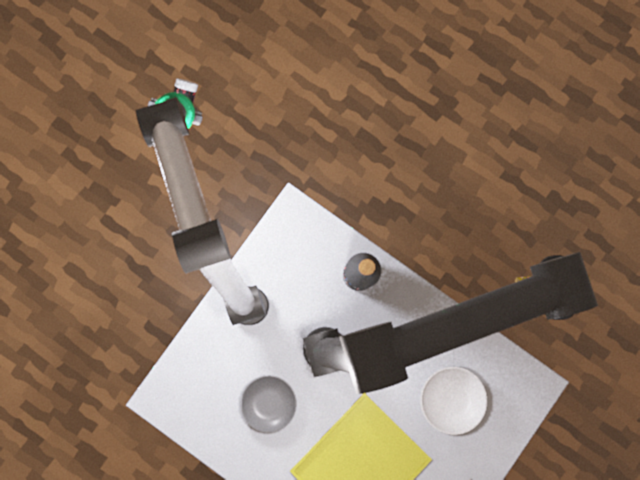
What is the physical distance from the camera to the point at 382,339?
1.031m

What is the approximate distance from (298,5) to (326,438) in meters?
1.634

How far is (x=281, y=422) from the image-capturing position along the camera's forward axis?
169.2cm

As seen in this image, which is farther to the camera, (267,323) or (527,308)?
(267,323)

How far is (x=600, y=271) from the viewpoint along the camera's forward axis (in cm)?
259.1

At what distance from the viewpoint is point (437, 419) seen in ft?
5.557

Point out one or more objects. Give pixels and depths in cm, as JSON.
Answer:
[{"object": "bottle", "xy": [362, 271], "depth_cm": 143.9}, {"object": "bowl", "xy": [453, 400], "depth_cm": 170.7}]

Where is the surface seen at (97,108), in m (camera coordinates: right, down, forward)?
(-0.792, -0.468, 2.644)

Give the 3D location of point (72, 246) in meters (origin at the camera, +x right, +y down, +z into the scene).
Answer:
(-0.865, 0.023, 2.595)

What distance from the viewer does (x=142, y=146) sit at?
2630 millimetres

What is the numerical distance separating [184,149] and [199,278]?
1.349 metres

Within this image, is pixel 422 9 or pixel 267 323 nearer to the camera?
pixel 267 323

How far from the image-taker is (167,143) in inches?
50.24

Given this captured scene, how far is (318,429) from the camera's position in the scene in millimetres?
1704

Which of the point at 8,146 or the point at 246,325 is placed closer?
the point at 246,325

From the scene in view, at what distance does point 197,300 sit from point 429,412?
3.702 feet

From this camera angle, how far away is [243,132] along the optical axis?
103.79 inches

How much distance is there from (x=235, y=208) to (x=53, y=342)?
2.554 ft
